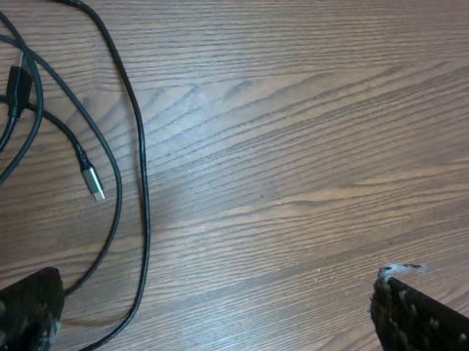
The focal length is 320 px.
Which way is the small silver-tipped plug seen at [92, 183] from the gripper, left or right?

Left.

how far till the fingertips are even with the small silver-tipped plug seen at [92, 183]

16.0 cm.

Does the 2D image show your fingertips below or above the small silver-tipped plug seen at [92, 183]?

Below.

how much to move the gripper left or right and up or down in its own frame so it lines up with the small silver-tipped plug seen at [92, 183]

Left: 10.6 cm, down: 4.8 cm.

